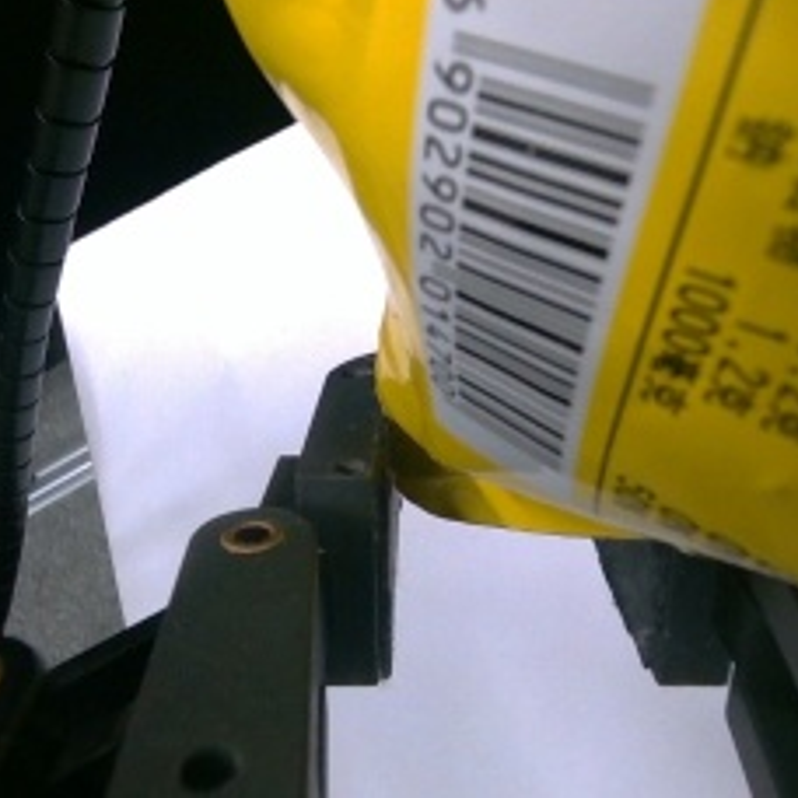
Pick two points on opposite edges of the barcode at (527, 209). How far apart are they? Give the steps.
Physical span ≈ 3.0 cm
Edges: (487, 427), (555, 59)
Span in pixels = √((555 − 487)² + (427 − 59)²) = 374 px
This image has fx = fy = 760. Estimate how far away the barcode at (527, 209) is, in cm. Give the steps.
Distance = focal length × physical span ÷ span in pixels = 760 × 3.0 ÷ 374 = 6.1 cm
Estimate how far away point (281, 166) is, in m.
0.386
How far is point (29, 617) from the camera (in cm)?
114.8
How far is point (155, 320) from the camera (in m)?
0.337
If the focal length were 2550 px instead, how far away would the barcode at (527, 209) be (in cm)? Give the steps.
Distance = focal length × physical span ÷ span in pixels = 2550 × 3.0 ÷ 374 = 20.5 cm
